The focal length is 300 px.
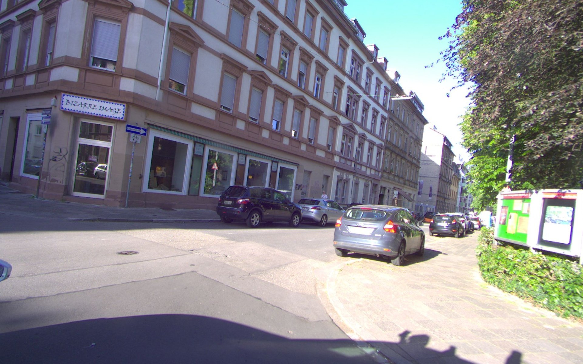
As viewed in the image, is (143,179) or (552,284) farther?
(143,179)

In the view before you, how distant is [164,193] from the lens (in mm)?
13173

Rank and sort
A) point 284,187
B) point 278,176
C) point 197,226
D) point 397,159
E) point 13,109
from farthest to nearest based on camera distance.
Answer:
point 397,159 → point 284,187 → point 278,176 → point 13,109 → point 197,226

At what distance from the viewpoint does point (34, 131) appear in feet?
42.2

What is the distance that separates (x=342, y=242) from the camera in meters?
7.58

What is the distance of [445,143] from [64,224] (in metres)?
66.4

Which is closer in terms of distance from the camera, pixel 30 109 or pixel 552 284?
pixel 552 284

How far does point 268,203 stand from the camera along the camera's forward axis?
39.6 ft

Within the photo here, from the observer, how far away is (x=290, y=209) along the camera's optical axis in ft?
44.2

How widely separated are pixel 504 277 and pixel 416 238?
8.83ft

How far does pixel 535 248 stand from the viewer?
5574 millimetres

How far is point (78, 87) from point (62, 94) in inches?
22.8

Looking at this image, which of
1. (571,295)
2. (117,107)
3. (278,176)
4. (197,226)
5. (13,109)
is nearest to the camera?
(571,295)

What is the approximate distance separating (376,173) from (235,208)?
25024 mm

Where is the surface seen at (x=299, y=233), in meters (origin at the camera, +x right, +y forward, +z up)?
(0.26, 11.39, -1.60)

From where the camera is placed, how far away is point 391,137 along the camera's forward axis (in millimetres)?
36243

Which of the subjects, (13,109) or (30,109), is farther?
(13,109)

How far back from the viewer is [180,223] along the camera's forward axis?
1096 cm

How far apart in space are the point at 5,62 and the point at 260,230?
1584 cm

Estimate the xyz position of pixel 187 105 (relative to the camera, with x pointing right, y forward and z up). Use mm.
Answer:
(-4766, 13612, 3692)

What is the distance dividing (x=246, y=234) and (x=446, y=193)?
70.7m

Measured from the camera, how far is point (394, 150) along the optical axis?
37517mm

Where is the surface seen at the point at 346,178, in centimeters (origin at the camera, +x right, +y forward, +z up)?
(488, 2723, 101)
